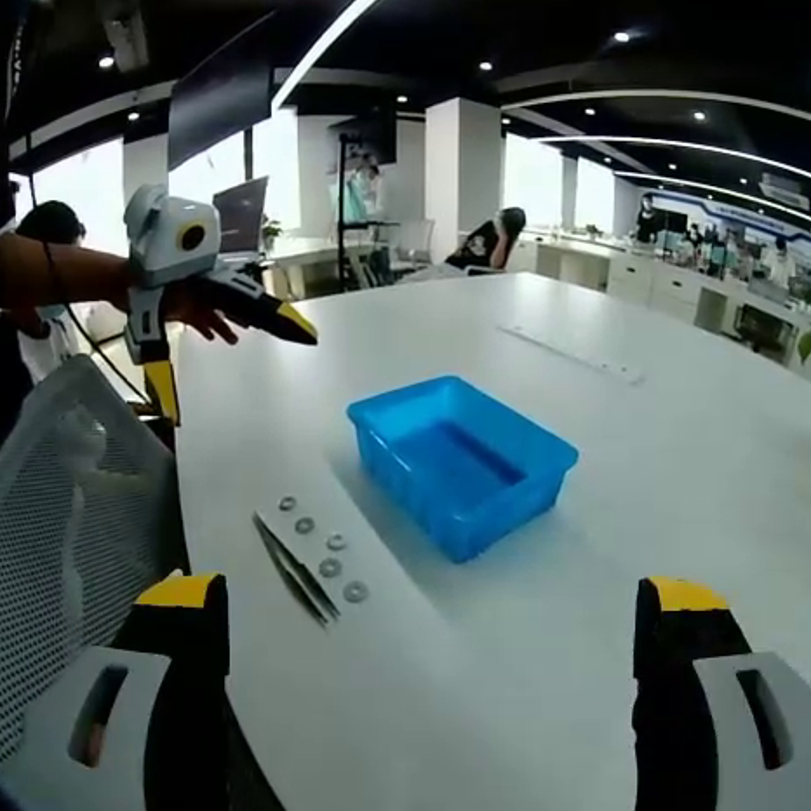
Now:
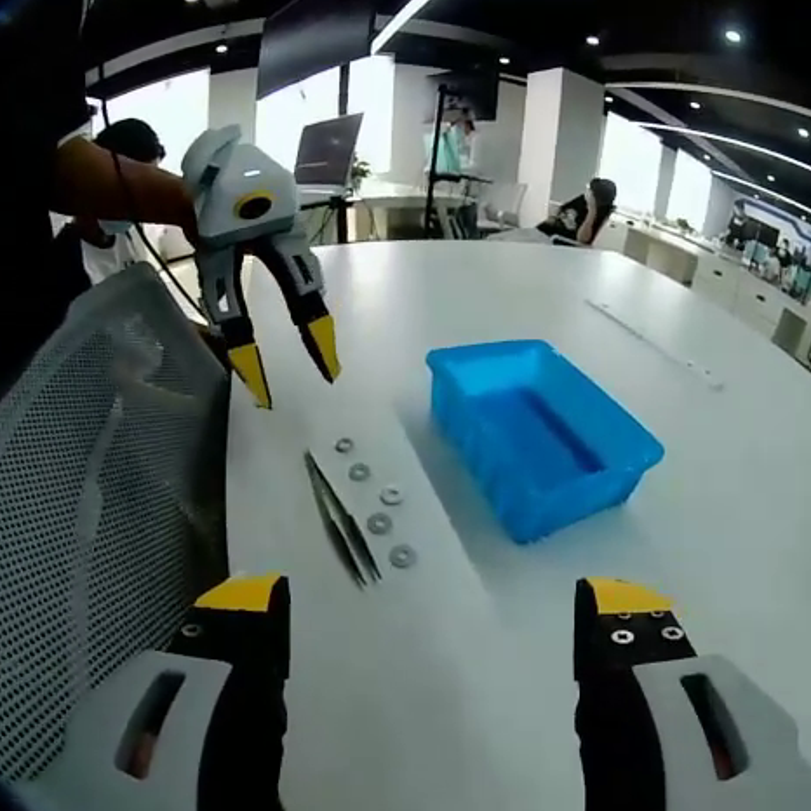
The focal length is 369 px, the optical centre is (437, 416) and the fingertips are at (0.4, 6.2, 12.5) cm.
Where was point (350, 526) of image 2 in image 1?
[304, 573]
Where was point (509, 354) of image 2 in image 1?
[423, 394]
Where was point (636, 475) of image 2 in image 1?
[556, 481]
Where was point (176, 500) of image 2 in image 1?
[145, 575]
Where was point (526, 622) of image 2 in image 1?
[477, 631]
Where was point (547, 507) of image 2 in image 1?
[471, 525]
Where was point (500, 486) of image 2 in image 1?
[429, 516]
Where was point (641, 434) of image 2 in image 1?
[554, 442]
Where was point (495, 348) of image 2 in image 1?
[410, 392]
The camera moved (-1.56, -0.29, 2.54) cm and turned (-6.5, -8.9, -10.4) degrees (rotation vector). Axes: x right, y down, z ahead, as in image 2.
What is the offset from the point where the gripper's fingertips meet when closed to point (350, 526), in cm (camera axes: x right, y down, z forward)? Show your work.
Match in image 1: (304, 573)
Lens distortion: too large to triangulate
Estimated depth ~ 22.3 cm
Right of the camera ~ -5.5 cm
Down from the camera ~ 7.0 cm
Offset = (right, down, depth) - fingertips = (-5.5, 7.0, 22.3) - (0.4, 6.2, 12.5) = (-5.9, 0.8, 9.8) cm
If I closed now, would that point be between the fingertips? no
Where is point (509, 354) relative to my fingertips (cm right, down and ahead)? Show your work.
Match in image 1: (423, 394)
Lens distortion: too large to triangulate
Estimated depth ~ 32.6 cm
Right of the camera ~ 6.5 cm
Down from the camera ~ -5.6 cm
Offset = (right, down, depth) - fingertips = (6.5, -5.6, 32.6) - (0.4, 6.2, 12.5) = (6.1, -11.8, 20.1) cm
If I closed now, would that point be between the fingertips? no
